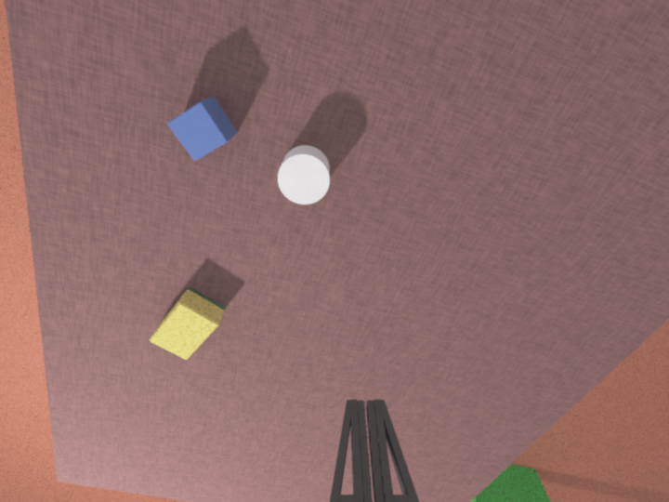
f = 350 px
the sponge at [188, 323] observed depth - 18.6 inches
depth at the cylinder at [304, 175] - 14.5 inches
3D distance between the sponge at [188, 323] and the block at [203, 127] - 10.5 inches
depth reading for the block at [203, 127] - 13.3 inches
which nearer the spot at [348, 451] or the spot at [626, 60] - the spot at [626, 60]
